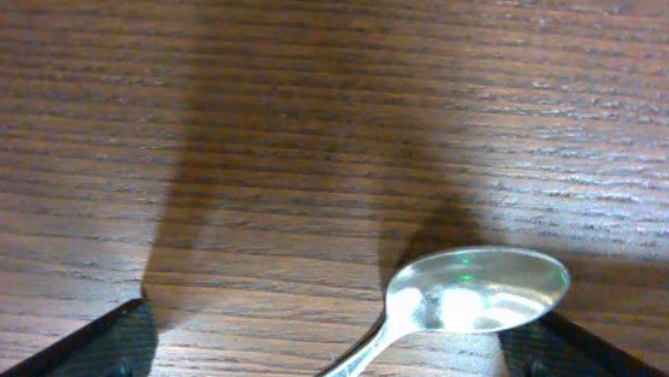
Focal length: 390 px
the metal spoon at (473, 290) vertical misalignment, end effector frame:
Up: 14 millimeters.
